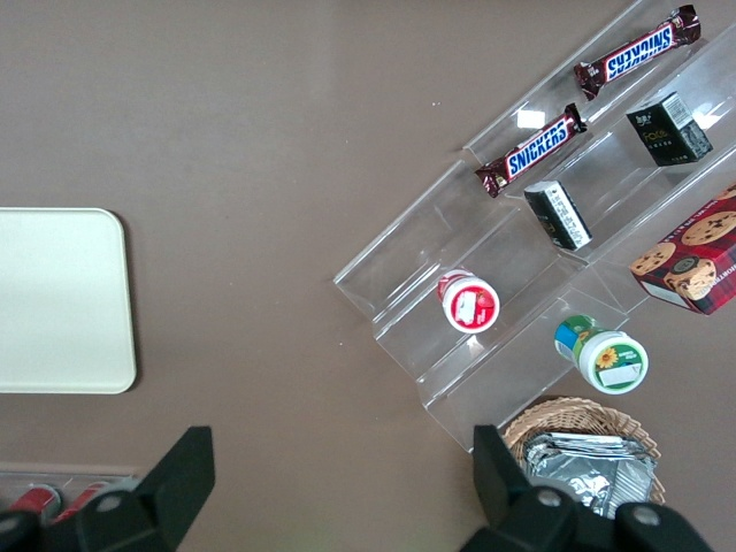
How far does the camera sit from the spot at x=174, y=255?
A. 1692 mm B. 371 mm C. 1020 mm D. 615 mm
D.

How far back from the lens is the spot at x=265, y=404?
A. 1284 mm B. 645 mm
B.

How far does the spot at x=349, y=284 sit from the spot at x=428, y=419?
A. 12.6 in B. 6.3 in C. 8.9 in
C.

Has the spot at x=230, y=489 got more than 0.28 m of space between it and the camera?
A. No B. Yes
B.

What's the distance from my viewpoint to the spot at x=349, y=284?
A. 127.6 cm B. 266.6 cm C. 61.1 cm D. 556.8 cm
C.

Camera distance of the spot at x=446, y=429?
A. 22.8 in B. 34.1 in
A.

